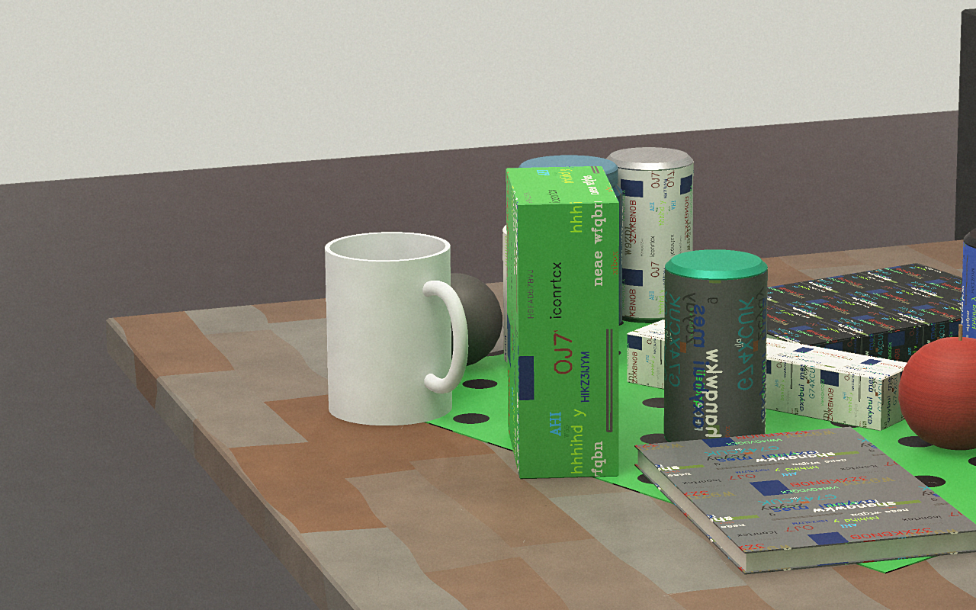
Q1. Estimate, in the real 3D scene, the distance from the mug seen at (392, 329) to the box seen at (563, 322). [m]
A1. 0.17

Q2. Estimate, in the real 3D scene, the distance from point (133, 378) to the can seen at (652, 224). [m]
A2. 0.40

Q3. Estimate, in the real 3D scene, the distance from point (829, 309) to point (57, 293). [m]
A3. 3.52

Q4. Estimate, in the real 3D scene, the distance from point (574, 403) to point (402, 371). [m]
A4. 0.16

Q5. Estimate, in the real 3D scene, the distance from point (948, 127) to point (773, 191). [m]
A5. 0.78

